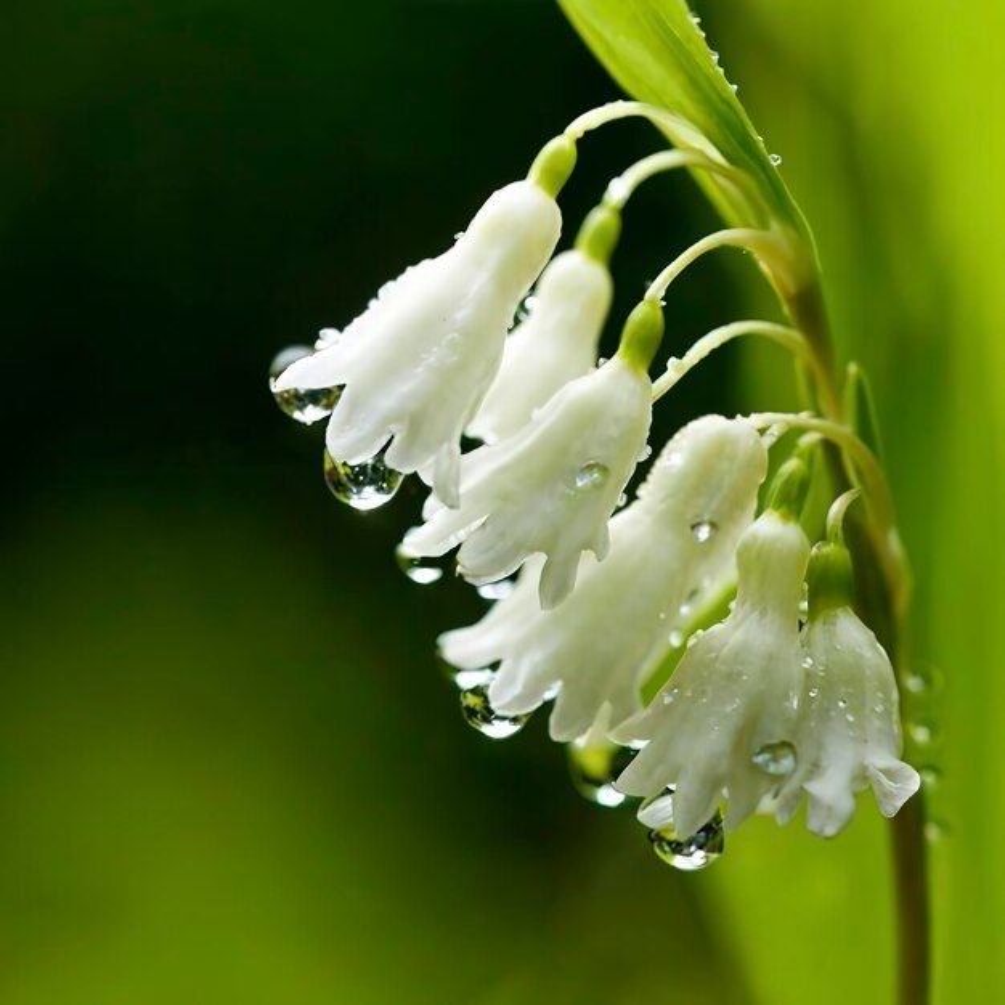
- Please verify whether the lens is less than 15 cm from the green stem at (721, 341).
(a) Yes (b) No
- a
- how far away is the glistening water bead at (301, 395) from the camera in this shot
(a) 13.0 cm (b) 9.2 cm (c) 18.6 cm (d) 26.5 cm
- b
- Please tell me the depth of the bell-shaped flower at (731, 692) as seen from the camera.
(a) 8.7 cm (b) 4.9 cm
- a
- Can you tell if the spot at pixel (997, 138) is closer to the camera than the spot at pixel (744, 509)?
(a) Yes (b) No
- b
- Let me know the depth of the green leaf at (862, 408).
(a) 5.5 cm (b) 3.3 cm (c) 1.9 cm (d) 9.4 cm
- d
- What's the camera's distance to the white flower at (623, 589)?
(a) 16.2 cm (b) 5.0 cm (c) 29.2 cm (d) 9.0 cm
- d
